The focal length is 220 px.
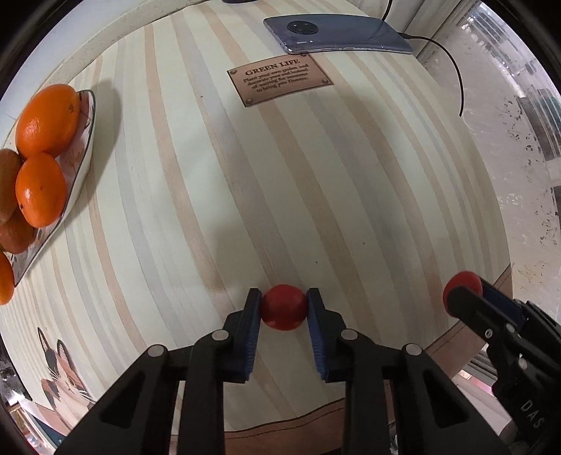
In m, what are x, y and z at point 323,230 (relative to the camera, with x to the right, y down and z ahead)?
(0.028, -0.005, 0.144)

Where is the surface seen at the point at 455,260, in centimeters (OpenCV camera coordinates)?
(16.3, 2.1, 15.2)

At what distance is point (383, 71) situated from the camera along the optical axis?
15.3 centimetres

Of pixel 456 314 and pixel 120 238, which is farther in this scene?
pixel 120 238

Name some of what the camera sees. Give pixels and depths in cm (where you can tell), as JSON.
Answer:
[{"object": "brown printed label", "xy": [279, 84], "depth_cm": 14.6}, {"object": "white plate", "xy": [79, 165]}, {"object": "phone", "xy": [337, 35]}, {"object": "small red tomato", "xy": [283, 307], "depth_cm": 10.8}, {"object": "black cable", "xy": [459, 74]}]

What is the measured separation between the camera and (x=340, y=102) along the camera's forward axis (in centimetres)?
14.8

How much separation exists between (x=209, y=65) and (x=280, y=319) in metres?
0.217

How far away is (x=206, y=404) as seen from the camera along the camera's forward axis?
0.130ft

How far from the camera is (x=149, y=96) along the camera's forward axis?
0.456 feet

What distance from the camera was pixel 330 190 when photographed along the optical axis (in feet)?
0.477

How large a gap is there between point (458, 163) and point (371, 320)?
18.1 centimetres

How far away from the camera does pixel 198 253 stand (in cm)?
13.9

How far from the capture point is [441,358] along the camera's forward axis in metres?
0.146

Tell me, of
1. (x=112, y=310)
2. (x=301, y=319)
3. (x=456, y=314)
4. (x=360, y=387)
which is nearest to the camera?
(x=360, y=387)

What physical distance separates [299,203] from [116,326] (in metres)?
0.184

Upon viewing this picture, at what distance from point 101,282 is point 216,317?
110 mm

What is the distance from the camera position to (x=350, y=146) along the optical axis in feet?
0.484

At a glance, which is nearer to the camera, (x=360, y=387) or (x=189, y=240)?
(x=360, y=387)
